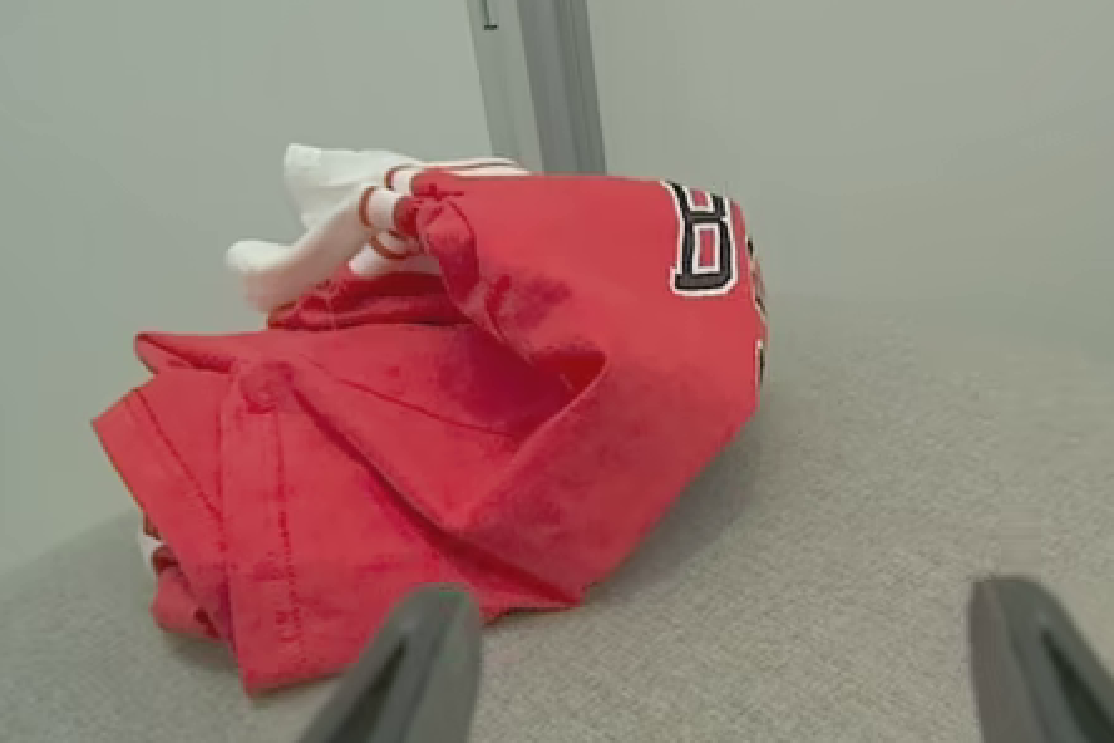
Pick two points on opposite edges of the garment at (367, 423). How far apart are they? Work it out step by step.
True span ≈ 20.4 cm
Opposite edges: (132, 491), (764, 311)
Apparent span = √((764 − 132)² + (491 − 311)²) = 657 px
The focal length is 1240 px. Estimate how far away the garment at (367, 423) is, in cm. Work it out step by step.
Depth = focal length × true span / apparent span = 1240 × 20.4 / 657 = 38.5 cm
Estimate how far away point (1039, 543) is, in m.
0.37
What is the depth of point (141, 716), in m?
0.36
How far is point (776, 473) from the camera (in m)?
0.43
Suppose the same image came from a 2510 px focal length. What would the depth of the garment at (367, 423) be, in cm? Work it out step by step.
Depth = focal length × true span / apparent span = 2510 × 20.4 / 657 = 77.9 cm
